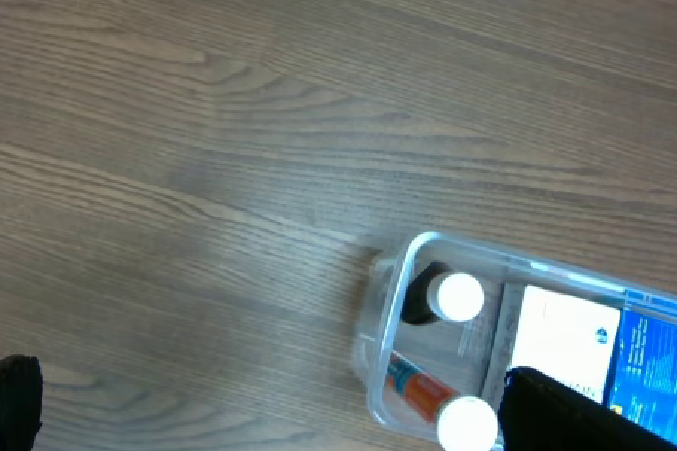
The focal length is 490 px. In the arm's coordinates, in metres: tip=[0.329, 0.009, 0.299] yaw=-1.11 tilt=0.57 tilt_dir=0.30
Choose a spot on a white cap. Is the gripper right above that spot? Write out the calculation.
White cap: pixel (454, 292)
Where the gripper would land: (230, 293)
Error right in the image ≈ 0.135 m
Error up in the image ≈ 0.007 m
Image right, in the arm's axes = (cos(yaw), sin(yaw)) = (cos(-1.11), sin(-1.11)) = (0.445, -0.896)
Image up, in the arm's axes = (-sin(yaw), cos(yaw)) = (0.896, 0.445)
Move = error right × image right + error up × image up = 0.135 × (0.445, -0.896) + 0.007 × (0.896, 0.445) = (0.066, -0.118) m
Target = tip + move = (0.329, 0.009) + (0.066, -0.118) = (0.395, -0.109) m
Distance to move = √(0.066² + (-0.118)²) = 0.135 m
Lined up (within 0.02 m)? 0.135 ≥ 0.02, so no
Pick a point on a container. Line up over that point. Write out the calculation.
Container: pixel (461, 352)
Where the gripper would land: (230, 293)
Error right in the image ≈ 0.198 m
Error up in the image ≈ -0.050 m
Image right, in the arm's axes = (cos(yaw), sin(yaw)) = (cos(-1.11), sin(-1.11)) = (0.445, -0.896)
Image up, in the arm's axes = (-sin(yaw), cos(yaw)) = (0.896, 0.445)
Move = error right × image right + error up × image up = 0.198 × (0.445, -0.896) + (-0.050) × (0.896, 0.445) = (0.043, -0.200) m
Target = tip + move = (0.329, 0.009) + (0.043, -0.200) = (0.372, -0.191) m
Distance to move = √(0.043² + (-0.200)²) = 0.205 m
Lined up before moving (within 0.02 m)? 0.205 ≥ 0.02, so no
